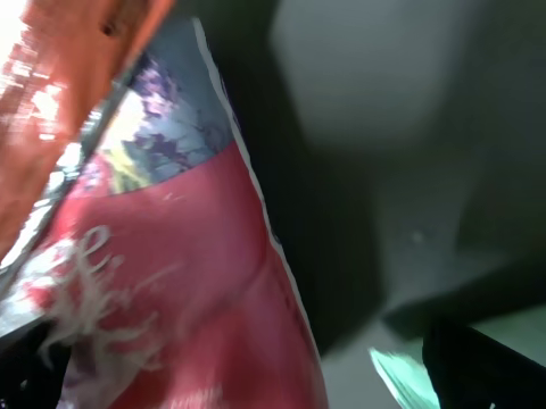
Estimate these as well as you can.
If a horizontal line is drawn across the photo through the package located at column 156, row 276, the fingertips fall below it.
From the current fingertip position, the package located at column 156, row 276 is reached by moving 17 mm left, 24 mm up and 7 mm back.
